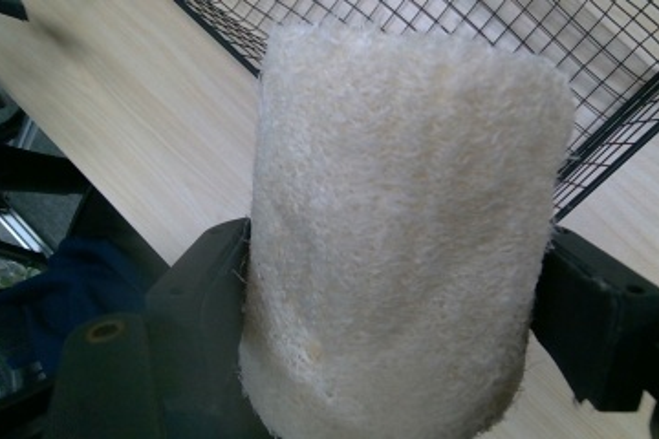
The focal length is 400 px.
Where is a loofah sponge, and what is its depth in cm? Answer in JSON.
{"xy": [416, 123], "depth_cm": 5.7}
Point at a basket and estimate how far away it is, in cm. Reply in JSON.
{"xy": [643, 50], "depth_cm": 22.1}
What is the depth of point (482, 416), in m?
0.08
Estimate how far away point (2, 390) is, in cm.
39.9
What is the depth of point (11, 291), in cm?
46.8
